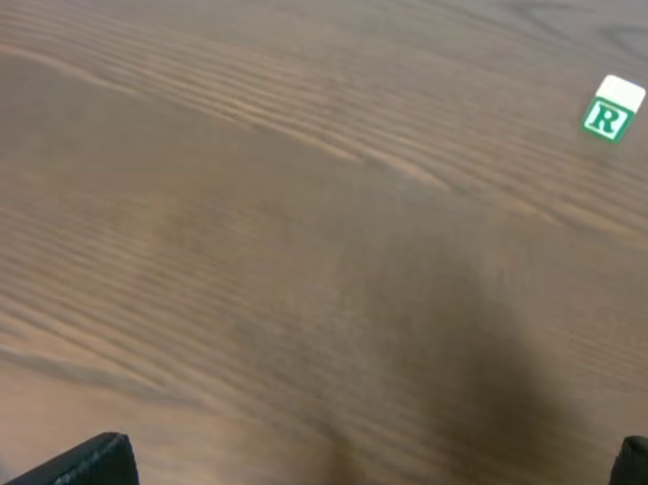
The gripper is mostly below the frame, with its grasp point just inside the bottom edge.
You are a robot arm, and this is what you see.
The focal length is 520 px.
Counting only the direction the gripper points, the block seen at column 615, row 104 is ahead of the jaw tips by 31 cm.
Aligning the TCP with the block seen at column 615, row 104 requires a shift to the right.
